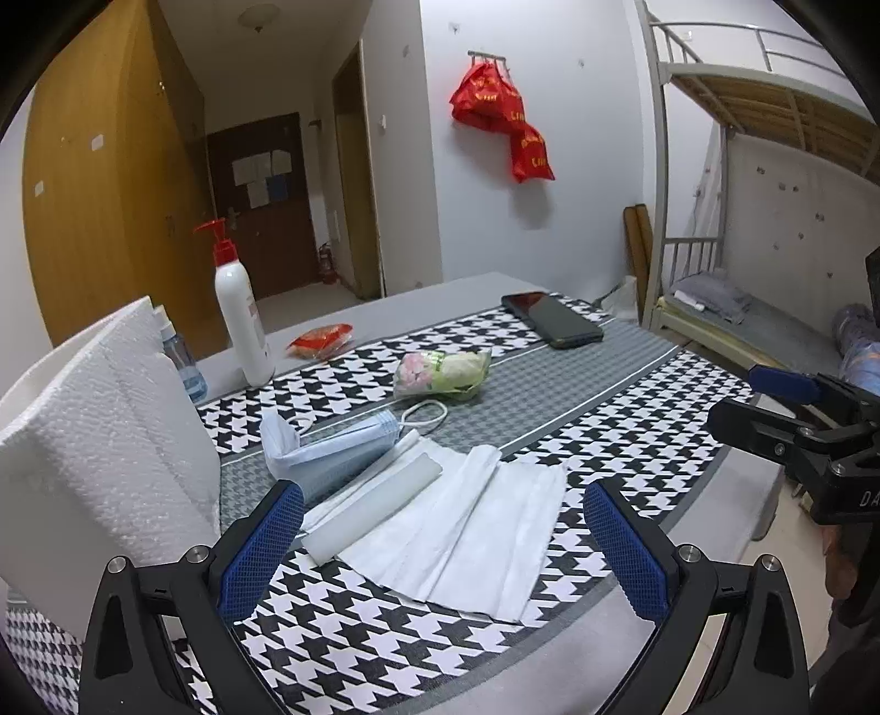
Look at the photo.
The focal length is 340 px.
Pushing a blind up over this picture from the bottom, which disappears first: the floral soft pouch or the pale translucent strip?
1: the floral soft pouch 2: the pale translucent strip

2

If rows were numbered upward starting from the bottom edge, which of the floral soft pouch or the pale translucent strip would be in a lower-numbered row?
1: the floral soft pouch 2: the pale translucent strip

2

